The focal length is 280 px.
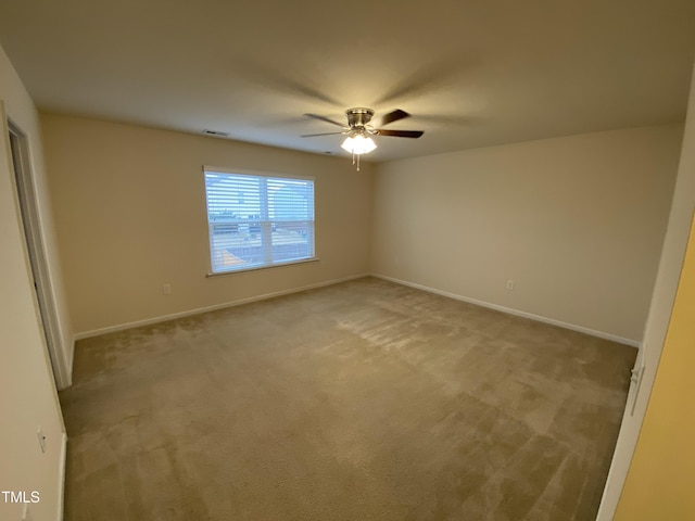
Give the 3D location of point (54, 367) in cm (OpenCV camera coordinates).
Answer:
(-230, 84, 224)

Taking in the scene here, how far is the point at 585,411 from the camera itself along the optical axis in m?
2.11

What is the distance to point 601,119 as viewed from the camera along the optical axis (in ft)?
8.82

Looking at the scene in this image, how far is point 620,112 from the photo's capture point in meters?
2.46

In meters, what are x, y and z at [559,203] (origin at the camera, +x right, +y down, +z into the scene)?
(2.60, -0.70, 3.47)

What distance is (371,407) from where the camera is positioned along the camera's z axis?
2.13m

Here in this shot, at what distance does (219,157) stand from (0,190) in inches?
107

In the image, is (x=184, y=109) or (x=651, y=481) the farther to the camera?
(x=184, y=109)

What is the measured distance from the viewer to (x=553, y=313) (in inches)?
144

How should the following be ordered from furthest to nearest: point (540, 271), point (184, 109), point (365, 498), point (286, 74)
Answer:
1. point (540, 271)
2. point (184, 109)
3. point (286, 74)
4. point (365, 498)

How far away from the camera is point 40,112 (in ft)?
8.70

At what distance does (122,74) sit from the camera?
1.89 metres

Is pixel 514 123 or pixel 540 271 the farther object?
pixel 540 271

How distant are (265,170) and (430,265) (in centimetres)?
310

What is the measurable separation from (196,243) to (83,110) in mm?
1686

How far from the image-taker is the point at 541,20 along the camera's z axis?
4.25 ft

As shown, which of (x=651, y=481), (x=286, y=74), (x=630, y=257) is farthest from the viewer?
(x=630, y=257)

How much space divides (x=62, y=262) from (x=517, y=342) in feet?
16.2

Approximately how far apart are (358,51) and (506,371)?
279cm

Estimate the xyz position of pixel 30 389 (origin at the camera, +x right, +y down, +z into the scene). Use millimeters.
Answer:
(-1431, 582, 1285)

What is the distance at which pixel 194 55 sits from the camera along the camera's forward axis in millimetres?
1648

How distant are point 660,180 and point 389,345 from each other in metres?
3.18

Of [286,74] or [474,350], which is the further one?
[474,350]
